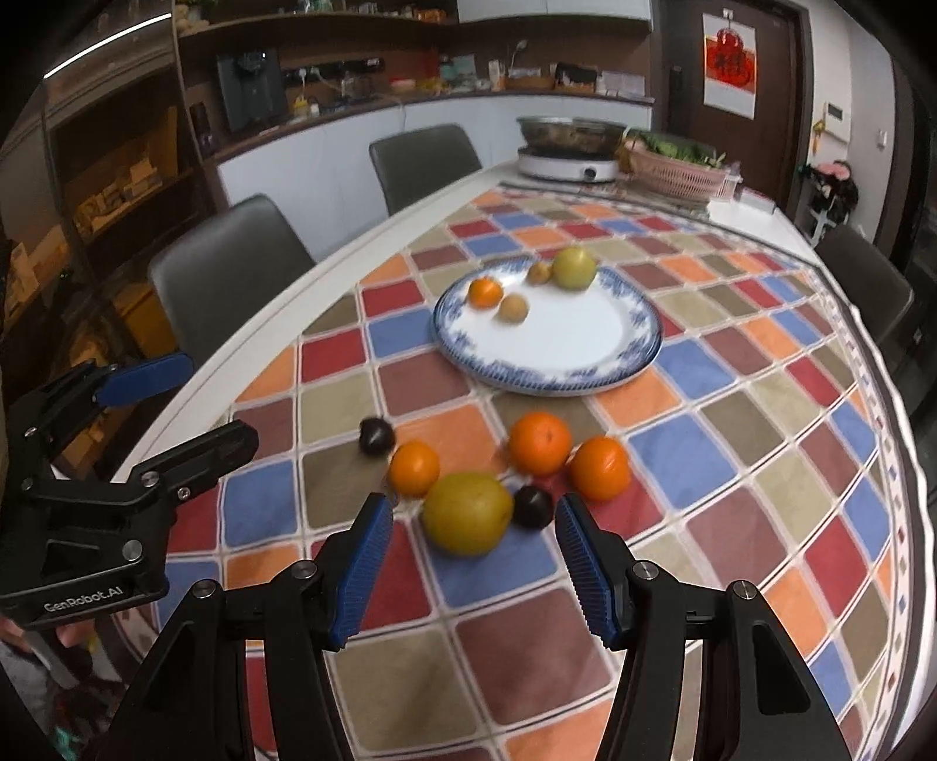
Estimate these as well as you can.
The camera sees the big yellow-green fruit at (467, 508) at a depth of 6.9 in.
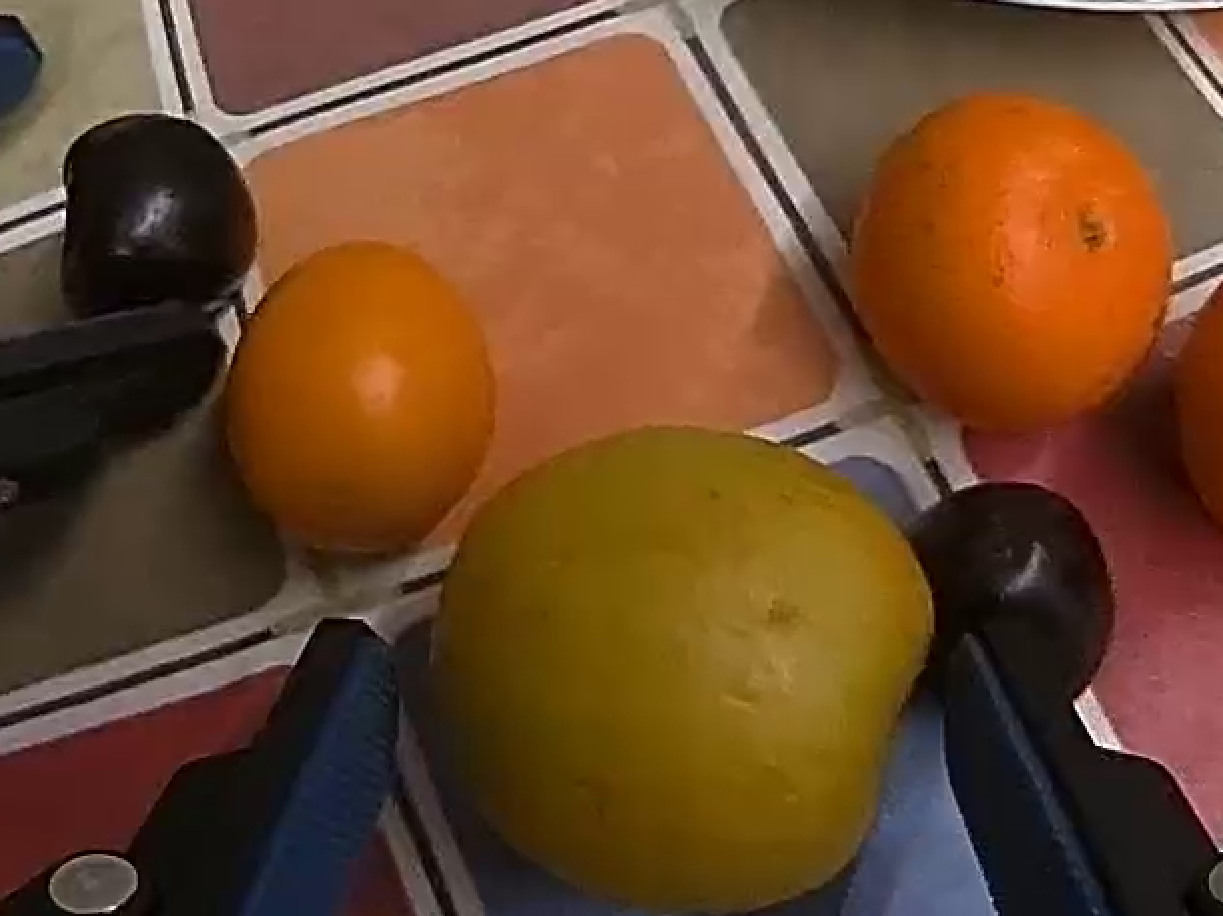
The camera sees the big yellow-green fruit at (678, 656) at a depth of 3.9 in.
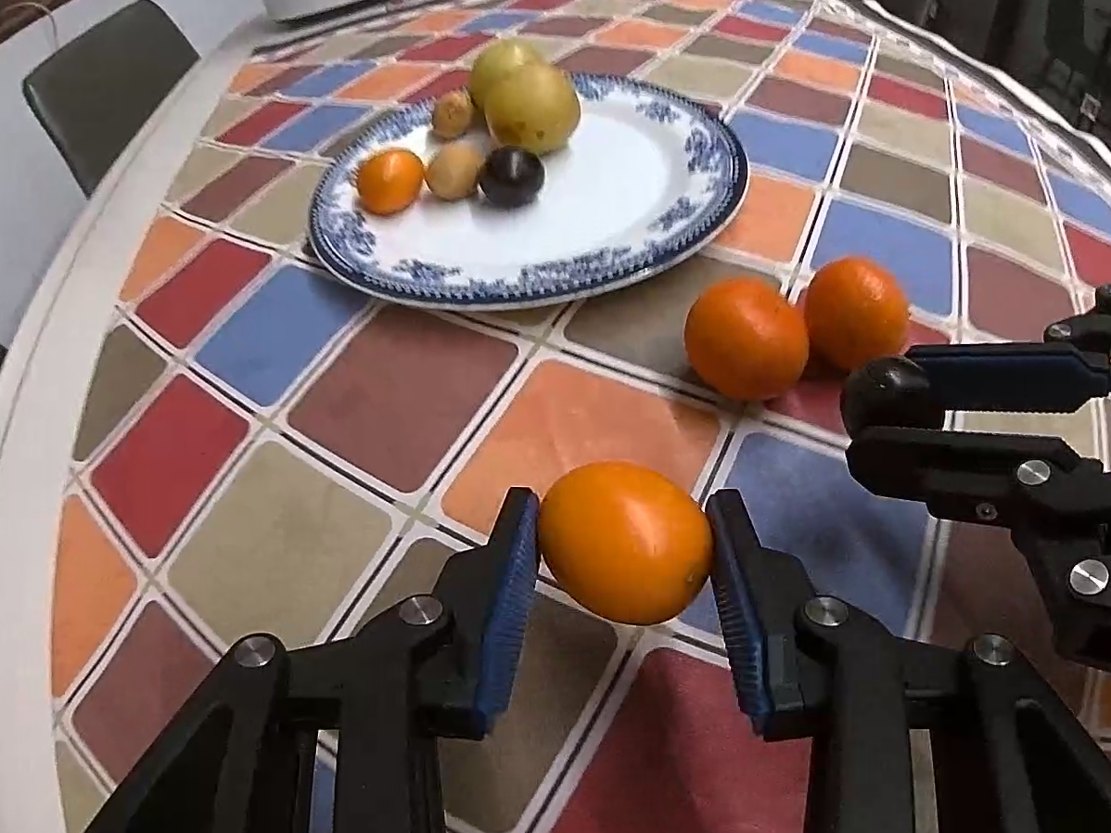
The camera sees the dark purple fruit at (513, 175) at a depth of 9.5 in.
